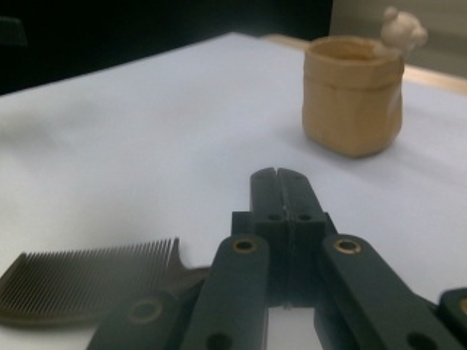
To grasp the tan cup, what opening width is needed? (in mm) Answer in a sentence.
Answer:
The true width of the tan cup is 74 millimeters.
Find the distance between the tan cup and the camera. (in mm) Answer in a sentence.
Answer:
The tan cup has a depth from the camera of 237 millimeters.
